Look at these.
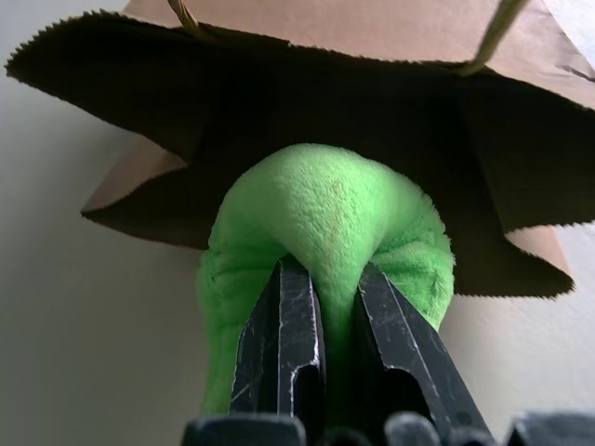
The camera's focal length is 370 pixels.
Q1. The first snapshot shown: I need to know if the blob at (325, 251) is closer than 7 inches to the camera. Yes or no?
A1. yes

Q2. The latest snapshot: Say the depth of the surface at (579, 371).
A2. approximately 5.4 inches

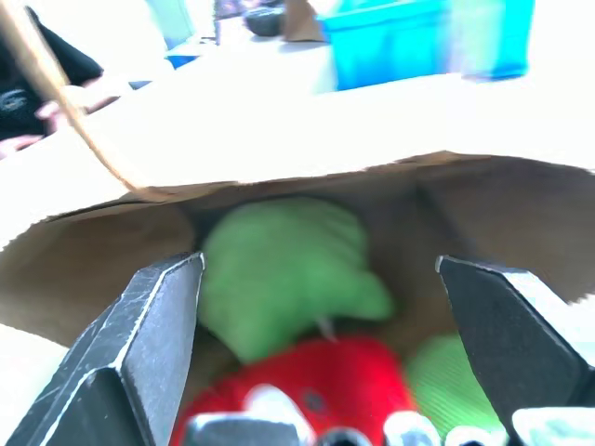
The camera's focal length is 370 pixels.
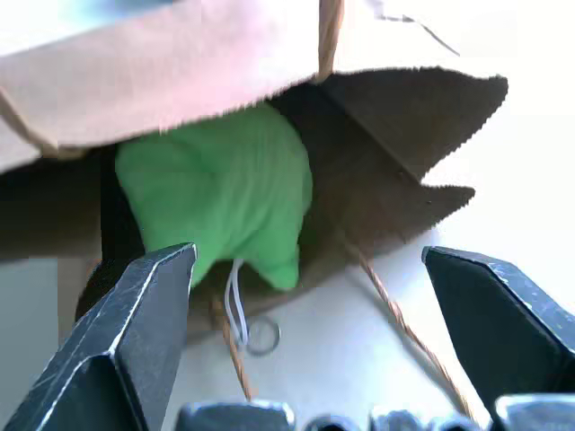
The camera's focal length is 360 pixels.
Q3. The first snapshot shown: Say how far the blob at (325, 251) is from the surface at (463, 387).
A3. approximately 1.3 inches

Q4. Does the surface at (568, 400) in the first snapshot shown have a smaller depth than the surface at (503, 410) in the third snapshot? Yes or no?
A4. no

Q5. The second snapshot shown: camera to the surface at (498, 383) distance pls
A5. approximately 3.0 inches

